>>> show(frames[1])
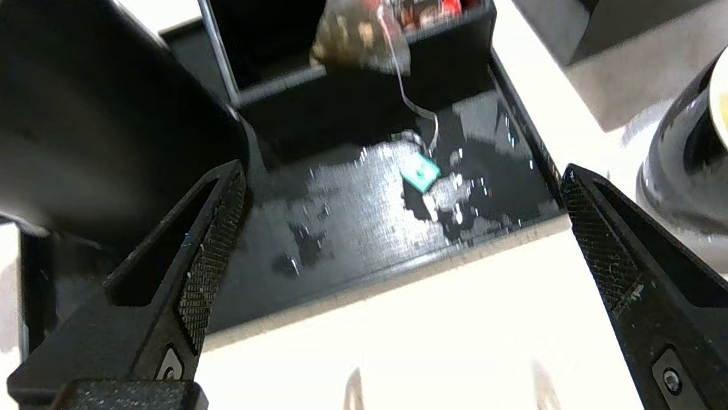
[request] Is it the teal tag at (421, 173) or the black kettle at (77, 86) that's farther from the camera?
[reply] The teal tag.
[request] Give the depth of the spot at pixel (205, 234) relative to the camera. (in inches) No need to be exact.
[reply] 4 inches.
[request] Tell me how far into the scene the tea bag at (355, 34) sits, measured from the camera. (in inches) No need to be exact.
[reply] 9 inches.
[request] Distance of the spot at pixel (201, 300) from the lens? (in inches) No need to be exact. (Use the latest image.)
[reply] 3 inches.
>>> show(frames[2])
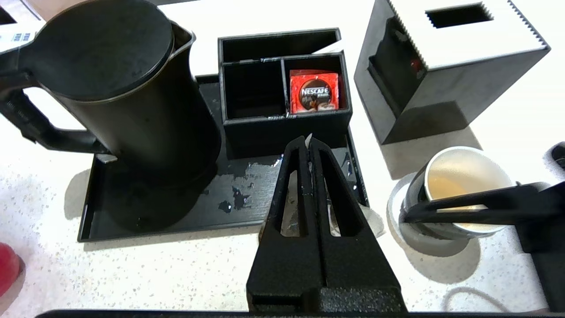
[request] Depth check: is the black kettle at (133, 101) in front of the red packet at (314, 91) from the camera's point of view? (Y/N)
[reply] Y.
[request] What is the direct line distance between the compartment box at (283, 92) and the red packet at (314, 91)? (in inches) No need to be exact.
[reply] 2 inches.
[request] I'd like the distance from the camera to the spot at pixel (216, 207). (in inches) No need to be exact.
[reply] 14 inches.
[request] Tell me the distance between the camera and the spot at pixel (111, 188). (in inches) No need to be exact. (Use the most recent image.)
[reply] 15 inches.
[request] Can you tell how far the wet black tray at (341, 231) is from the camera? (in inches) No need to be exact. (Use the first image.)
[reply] 11 inches.
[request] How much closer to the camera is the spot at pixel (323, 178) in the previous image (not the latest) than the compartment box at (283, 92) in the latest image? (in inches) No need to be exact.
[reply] 3 inches.
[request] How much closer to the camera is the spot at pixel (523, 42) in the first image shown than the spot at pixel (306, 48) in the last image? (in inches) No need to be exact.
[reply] 4 inches.
